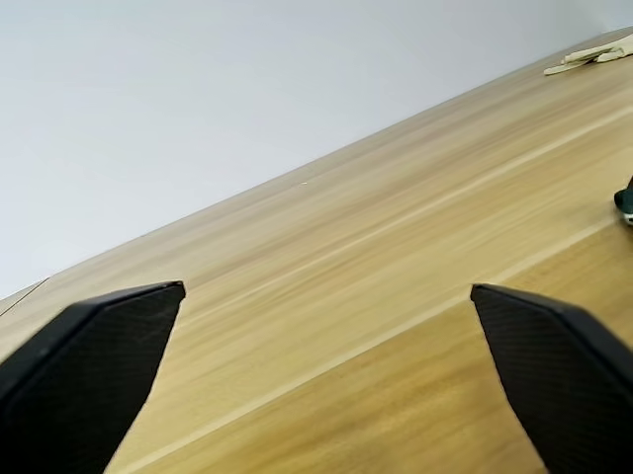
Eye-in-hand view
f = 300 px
### Checking: how far is the point at column 129, row 207 from my camera right now in mm? Answer in a sentence.
The image puts the point at column 129, row 207 at a depth of 538 millimetres.

### Give an estimate of the distance between the point at column 28, row 102 and the point at column 383, row 448. Use mm. Answer in a sentence.
The straight-line distance between the point at column 28, row 102 and the point at column 383, row 448 is 651 millimetres.

### Please compute the straight-line distance between the point at column 433, row 42 and the point at column 129, row 207. Use mm. Reply in plain English.
Straight-line distance, the point at column 433, row 42 to the point at column 129, row 207: 643 millimetres.

### Please tell me the depth of the point at column 383, row 448 as seen from the camera. Use mm. Answer in a sentence.
Seen from the camera, the point at column 383, row 448 lies at a depth of 109 millimetres.

### Is the point at column 28, row 102 more distant from the camera than 200 millimetres?
Yes

### From where this photo was taken, how far away is the point at column 433, row 42 in mm? Answer in a sentence.
Looking through the camera, the point at column 433, row 42 is about 569 millimetres away.

### Report the point-to-point distance between the point at column 124, row 141 and the point at column 580, row 196. Use mm. Answer in a sentence.
The segment joining the point at column 124, row 141 and the point at column 580, row 196 has a length of 600 millimetres.

### Hey, which is nearer the camera, the point at column 580, row 196 or the point at column 124, row 141? Answer in a sentence.
Of the point at column 124, row 141 and the point at column 580, row 196, the one nearer the lens is the point at column 580, row 196.

